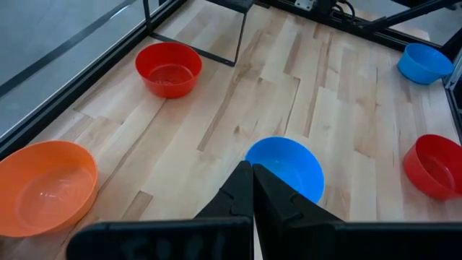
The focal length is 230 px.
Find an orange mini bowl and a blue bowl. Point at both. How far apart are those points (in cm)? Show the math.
Orange mini bowl: at (48, 172), depth: about 31.9 cm
Blue bowl: at (276, 152), depth: about 37.8 cm
Offset across the image: about 32.6 cm
Depth offset = 37.8 - 31.9 = 5.9 cm
Distance = sqrt(offset across the image^2 + depth offset^2) = sqrt(32.6^2 + 5.9^2) = 33.1 cm
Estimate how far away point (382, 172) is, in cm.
40.6
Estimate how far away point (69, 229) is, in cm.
29.7
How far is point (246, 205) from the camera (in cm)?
6.7
